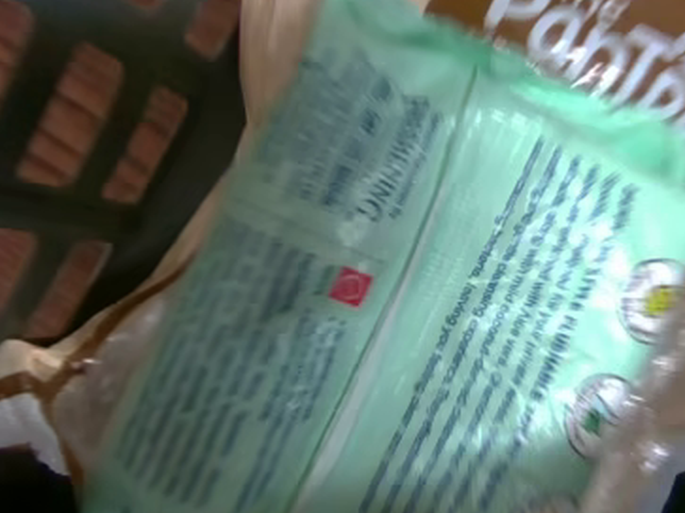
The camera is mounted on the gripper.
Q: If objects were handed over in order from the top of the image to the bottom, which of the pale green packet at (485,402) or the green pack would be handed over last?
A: the pale green packet
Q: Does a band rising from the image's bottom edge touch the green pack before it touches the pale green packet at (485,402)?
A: no
